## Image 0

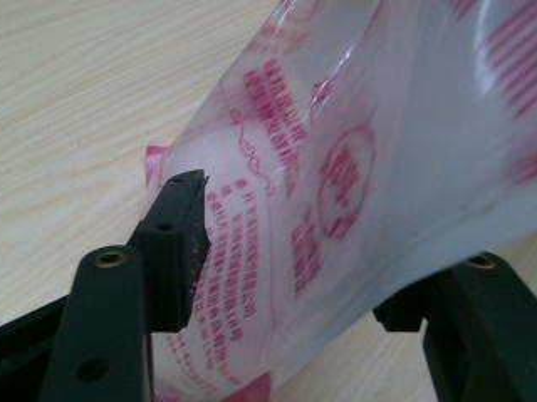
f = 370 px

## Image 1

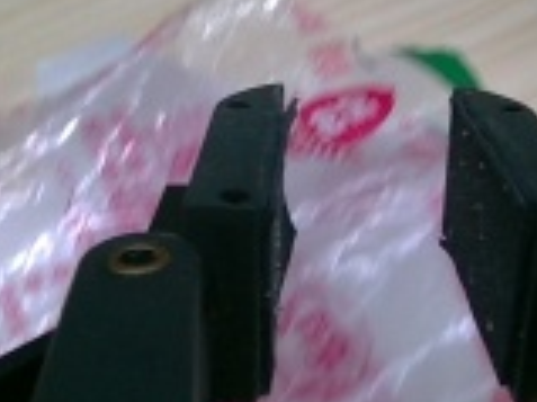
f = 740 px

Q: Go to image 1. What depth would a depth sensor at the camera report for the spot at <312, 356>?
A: 5.4 inches
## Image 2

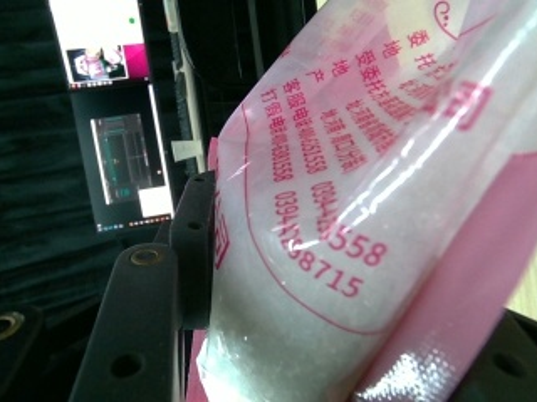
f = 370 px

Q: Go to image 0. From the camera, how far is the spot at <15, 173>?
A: 7.7 inches
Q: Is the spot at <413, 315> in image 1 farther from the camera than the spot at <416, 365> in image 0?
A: No
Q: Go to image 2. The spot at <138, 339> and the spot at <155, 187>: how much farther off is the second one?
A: 72.6 inches
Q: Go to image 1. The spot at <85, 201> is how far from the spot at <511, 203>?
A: 3.5 inches
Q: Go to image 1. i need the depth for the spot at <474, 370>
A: 5.2 inches
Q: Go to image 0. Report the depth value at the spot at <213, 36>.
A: 11.9 inches
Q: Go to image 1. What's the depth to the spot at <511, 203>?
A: 3.2 inches
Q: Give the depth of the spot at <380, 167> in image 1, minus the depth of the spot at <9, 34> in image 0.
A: -4.6 inches
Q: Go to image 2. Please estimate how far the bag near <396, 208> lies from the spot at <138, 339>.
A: 1.9 inches
